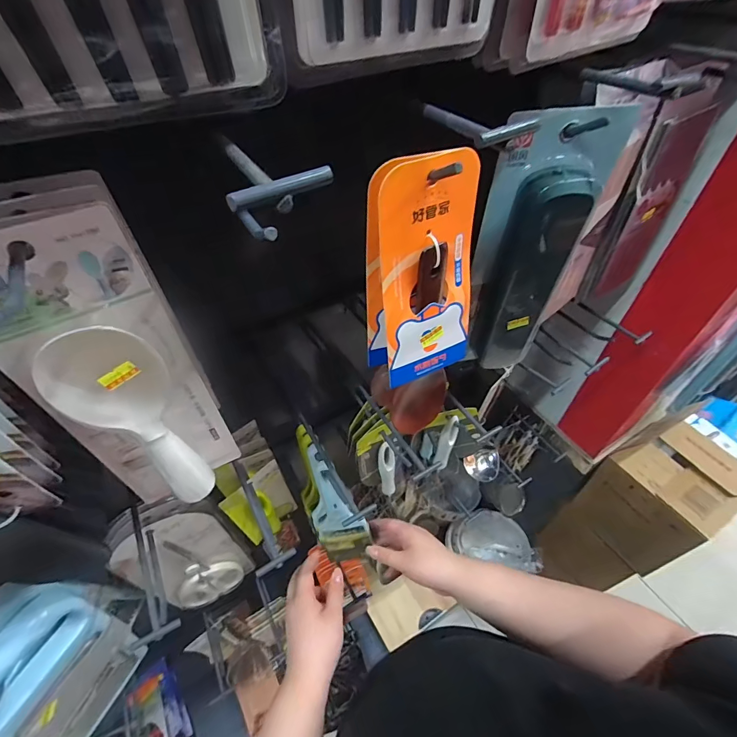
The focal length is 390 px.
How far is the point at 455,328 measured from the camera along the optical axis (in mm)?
326

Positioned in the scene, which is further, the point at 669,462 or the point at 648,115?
the point at 669,462

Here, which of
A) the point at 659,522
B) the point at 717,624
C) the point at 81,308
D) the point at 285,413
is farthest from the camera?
the point at 717,624

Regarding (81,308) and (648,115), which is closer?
(81,308)

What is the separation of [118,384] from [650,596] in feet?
5.603

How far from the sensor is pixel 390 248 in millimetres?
256

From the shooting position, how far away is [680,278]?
67.8 cm

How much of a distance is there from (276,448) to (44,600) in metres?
0.301

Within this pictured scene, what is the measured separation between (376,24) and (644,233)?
0.478 meters

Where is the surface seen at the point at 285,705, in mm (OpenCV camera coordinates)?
(-87, 354, 406)

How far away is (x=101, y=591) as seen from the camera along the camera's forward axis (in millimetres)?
470

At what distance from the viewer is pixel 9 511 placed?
0.244m

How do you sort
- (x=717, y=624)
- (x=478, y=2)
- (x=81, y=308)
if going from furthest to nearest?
(x=717, y=624)
(x=81, y=308)
(x=478, y=2)

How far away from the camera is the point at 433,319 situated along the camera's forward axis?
0.308 meters

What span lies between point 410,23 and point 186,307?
1.397 ft

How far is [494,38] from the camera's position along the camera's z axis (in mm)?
228

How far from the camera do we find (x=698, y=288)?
0.655m

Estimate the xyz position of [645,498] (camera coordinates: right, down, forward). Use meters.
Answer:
(0.578, 0.272, 0.806)

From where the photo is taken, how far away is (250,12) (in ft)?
0.487

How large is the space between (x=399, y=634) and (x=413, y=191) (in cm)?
125.9

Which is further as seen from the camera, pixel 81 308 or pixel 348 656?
pixel 348 656

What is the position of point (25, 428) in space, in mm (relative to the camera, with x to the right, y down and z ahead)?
(-232, 40, 262)

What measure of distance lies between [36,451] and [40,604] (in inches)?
9.67
